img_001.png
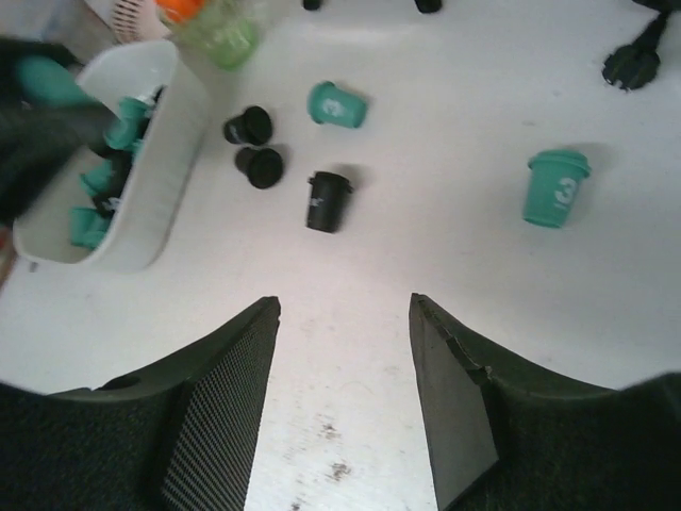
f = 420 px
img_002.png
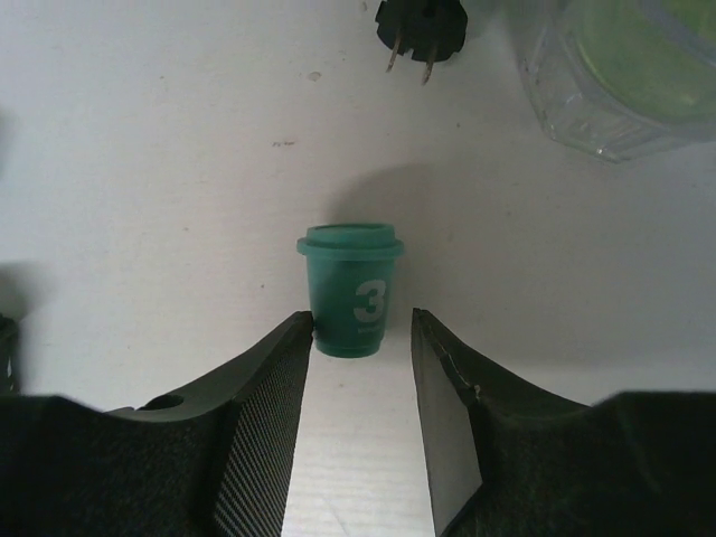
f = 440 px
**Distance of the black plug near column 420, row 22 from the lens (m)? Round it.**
0.14 metres

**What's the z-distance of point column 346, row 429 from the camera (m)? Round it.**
0.17 metres

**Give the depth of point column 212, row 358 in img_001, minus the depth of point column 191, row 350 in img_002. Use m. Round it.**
-0.09 metres

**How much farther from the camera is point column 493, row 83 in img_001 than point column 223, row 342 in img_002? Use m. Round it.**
0.14 metres

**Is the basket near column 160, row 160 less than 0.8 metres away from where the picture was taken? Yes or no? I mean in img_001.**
yes

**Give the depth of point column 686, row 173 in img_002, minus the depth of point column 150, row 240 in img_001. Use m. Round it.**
-0.25 metres

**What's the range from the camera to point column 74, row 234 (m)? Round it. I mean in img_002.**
0.18 metres

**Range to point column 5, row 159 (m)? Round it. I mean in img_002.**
0.19 metres

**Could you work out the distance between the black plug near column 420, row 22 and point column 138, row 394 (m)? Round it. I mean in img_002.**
0.18 metres

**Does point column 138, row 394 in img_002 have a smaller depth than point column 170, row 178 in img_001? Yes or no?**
yes

